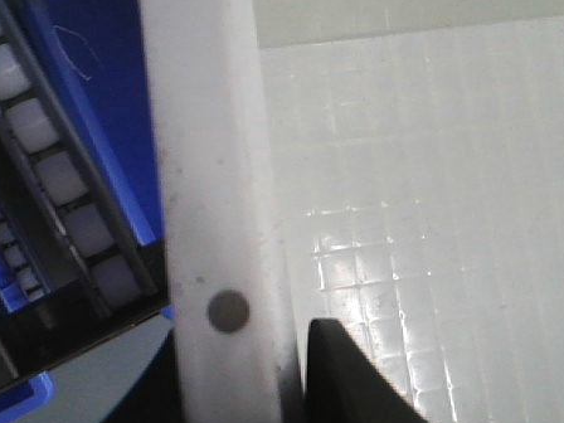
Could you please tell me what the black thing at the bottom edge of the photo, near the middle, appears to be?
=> Part of the gripper
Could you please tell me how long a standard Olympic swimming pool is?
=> A standard Olympic swimming pool is 50 metres long.
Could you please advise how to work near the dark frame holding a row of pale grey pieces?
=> Please move slowly beside it and avoid knocking or catching on the pale grey pieces.
Find the difference in distance from the camera, the point at x=6, y=137 versus pixel x=355, y=207. Use millimetres.
=> The camera's distance to the point at x=6, y=137 is greater than its distance to pixel x=355, y=207 by 52 millimeters.
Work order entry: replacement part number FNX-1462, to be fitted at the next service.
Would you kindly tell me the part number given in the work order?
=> The part number in the work order is FNX-1462.
Pixel x=378, y=188 — depth, in millimetres?
=> Seen from the camera, pixel x=378, y=188 lies at a depth of 312 millimeters.
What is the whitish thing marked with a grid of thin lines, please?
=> A tiled-looking surface
